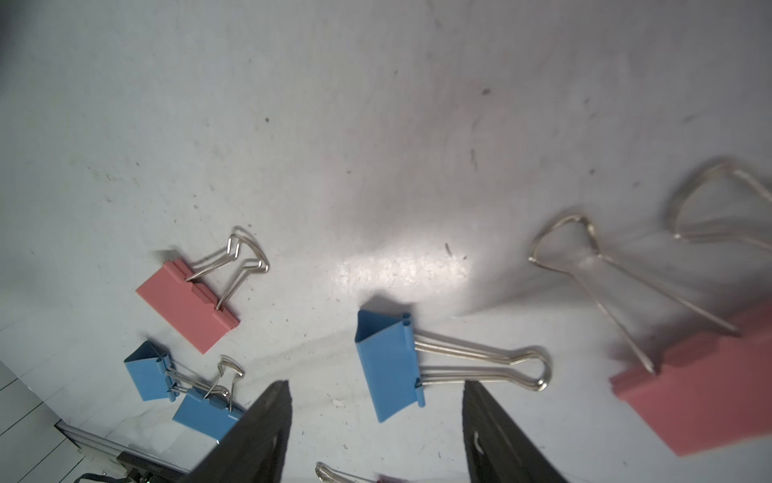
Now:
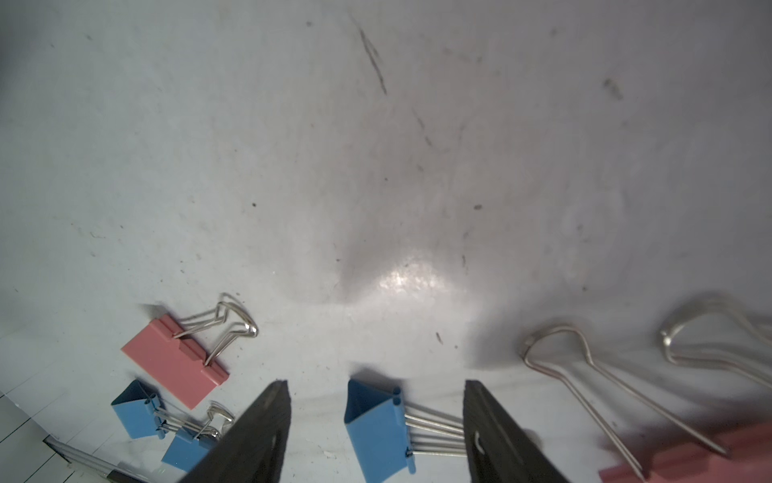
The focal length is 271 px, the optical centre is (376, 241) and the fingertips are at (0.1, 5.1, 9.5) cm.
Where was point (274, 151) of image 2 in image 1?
[287, 57]
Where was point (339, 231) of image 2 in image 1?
[350, 139]
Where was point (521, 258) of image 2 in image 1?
[529, 144]
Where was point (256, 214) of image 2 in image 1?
[269, 130]
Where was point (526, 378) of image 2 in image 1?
[534, 285]
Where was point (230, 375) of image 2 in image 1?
[241, 321]
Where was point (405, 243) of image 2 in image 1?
[415, 144]
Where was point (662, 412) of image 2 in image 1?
[674, 297]
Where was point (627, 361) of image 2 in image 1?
[638, 249]
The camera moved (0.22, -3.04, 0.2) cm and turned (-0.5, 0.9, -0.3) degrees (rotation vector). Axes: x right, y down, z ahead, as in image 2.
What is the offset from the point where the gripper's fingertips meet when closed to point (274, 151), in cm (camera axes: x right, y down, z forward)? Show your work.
In image 1: (287, 57)
Lens distortion: small
With the camera's turn undone = (287, 57) rotated by (0.5, -0.9, 0.3) degrees = (283, 52)
Shift in y = 52 - 151 = -99 px
Pixels from centre = 52 - 241 = -189 px
Depth = (focal length × move down - pixels from centre × move ahead) / shift = (271 × (-3.04) - (-189) × 0.2) / (-99) = (-823.84 - (-37.8)) / (-99) = -786.04 / (-99) = 7.9 cm
Right of the camera = (x - centre x) × depth / focal length = (274 - 376) × 7.9 / 271 = -3.0 cm
Down from the camera = (y - centre y) × depth / focal length = (151 - 241) × 7.9 / 271 = -2.6 cm
Offset = (right, down, depth) - fingertips = (-3.0, -2.6, 7.9) - (0.1, 5.1, 9.5) = (-3.1, -7.7, -1.6) cm
Would the fingertips close on that exact spot? no
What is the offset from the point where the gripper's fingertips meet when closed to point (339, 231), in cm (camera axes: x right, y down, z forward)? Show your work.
In image 1: (350, 139)
Lens distortion: small
With the camera's turn undone = (350, 139) rotated by (0.5, -0.9, 0.3) degrees = (346, 136)
Shift in y = 136 - 231 = -95 px
Pixels from centre = 136 - 241 = -105 px
Depth = (focal length × move down - pixels from centre × move ahead) / shift = (271 × (-3.04) - (-105) × 0.2) / (-95) = (-823.84 - (-21)) / (-95) = -802.84 / (-95) = 8.5 cm
Right of the camera = (x - centre x) × depth / focal length = (339 - 376) × 8.5 / 271 = -1.2 cm
Down from the camera = (y - centre y) × depth / focal length = (231 - 241) × 8.5 / 271 = -0.3 cm
Offset = (right, down, depth) - fingertips = (-1.2, -0.3, 8.5) - (0.1, 5.1, 9.5) = (-1.3, -5.4, -1.0) cm
Would the fingertips close on that exact spot? no
